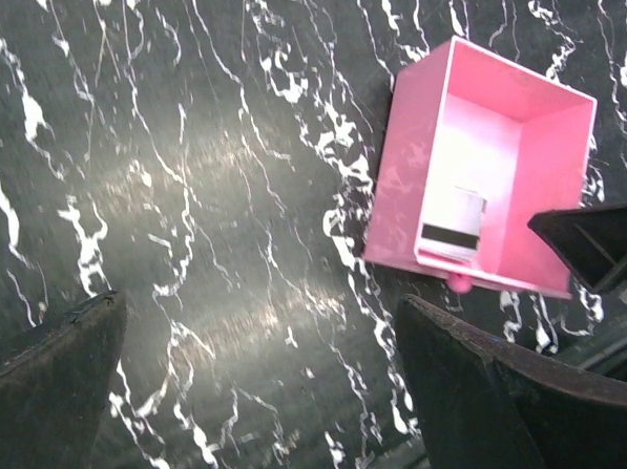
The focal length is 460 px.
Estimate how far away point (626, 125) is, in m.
0.488
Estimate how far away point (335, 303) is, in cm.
37.4
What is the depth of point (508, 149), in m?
0.430
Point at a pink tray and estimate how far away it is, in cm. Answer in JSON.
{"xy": [488, 129], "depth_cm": 42.2}
